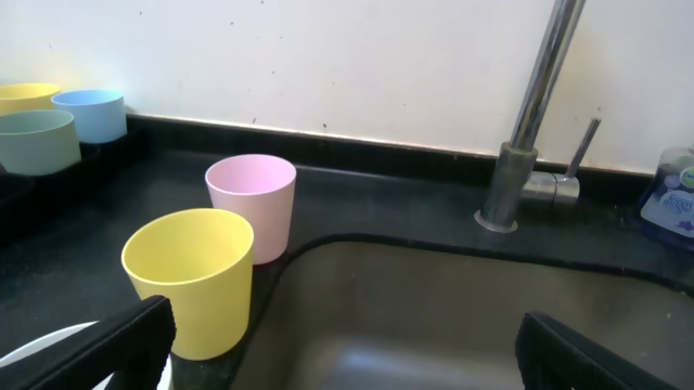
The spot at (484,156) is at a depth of 0.462 metres.
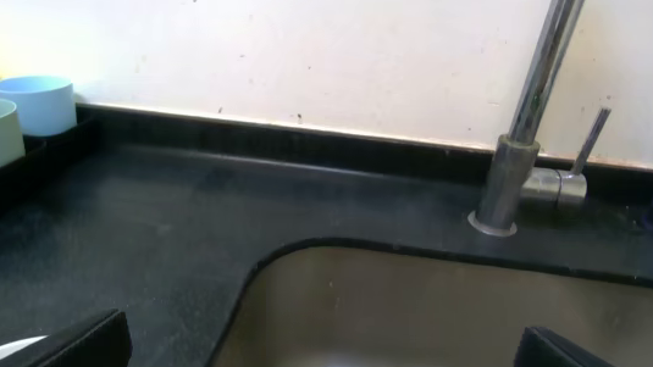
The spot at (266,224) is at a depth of 0.382 metres.
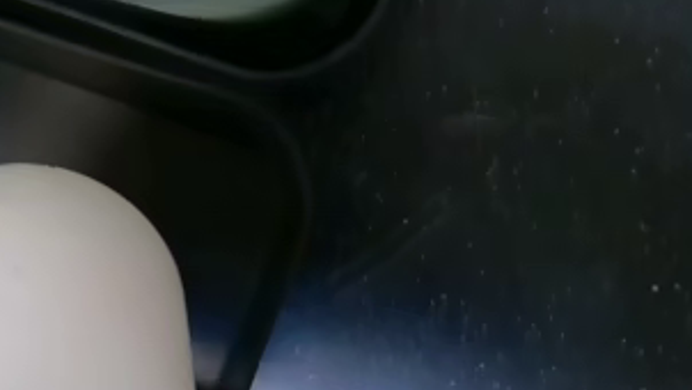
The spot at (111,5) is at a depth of 0.165 metres.
